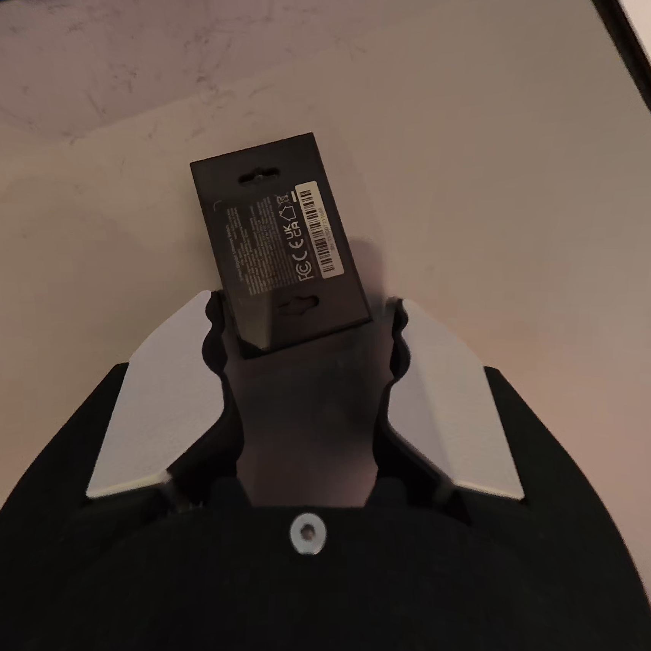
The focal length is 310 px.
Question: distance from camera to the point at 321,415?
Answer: Roughly 139 millimetres.

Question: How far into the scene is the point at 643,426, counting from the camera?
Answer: That's 152 millimetres.

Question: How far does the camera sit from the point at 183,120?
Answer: The point at 183,120 sits about 145 millimetres away.

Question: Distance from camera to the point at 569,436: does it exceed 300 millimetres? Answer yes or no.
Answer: no

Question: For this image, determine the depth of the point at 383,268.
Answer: Its depth is about 148 millimetres.

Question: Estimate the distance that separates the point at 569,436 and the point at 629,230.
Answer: 107 millimetres

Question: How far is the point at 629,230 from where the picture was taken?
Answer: I'd say 161 millimetres.

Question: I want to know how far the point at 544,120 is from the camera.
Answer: 162 millimetres from the camera.

